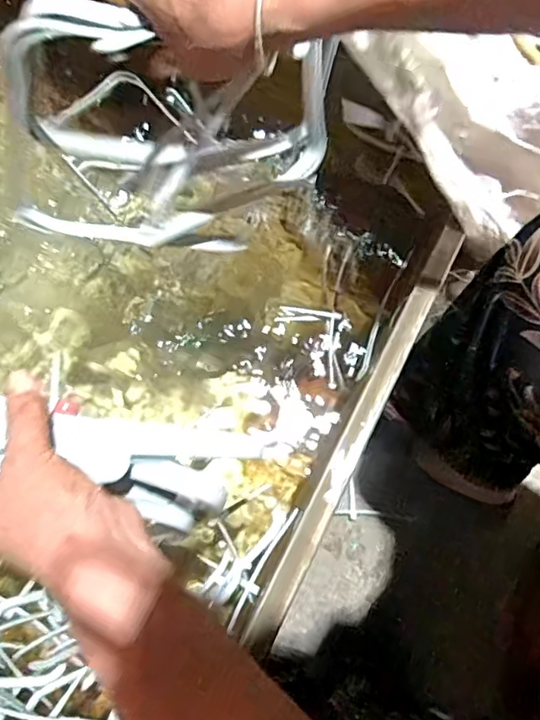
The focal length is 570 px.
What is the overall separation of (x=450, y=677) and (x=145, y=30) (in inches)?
27.70

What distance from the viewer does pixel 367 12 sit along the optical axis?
31.1 cm

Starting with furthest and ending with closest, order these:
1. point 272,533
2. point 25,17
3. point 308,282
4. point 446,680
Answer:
point 446,680
point 308,282
point 272,533
point 25,17

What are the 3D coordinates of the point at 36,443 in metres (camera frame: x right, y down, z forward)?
(-0.118, 0.042, 0.287)

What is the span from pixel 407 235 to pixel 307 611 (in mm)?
454

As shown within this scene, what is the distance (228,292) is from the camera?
60.1cm

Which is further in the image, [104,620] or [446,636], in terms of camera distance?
[446,636]

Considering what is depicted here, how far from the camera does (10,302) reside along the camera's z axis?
594 millimetres

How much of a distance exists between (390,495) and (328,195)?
39.2cm

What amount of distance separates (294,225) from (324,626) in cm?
46.8

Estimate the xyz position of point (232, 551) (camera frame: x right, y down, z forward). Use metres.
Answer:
(-0.033, 0.172, 0.509)

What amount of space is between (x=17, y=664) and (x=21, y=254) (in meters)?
0.392

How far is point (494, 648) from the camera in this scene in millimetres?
665

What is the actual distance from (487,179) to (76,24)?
0.360m

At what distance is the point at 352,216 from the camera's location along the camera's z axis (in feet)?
2.017

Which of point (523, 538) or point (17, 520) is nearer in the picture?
point (17, 520)

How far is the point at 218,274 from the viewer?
60.2cm

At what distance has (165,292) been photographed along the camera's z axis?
0.585 m

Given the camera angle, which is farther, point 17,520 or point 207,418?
point 207,418

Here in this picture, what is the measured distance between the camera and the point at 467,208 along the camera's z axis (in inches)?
20.34

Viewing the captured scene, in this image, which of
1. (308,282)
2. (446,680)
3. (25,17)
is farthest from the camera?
(446,680)

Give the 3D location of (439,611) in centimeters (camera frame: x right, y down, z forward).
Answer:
(20.7, 30.6, 69.3)

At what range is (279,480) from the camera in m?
0.663
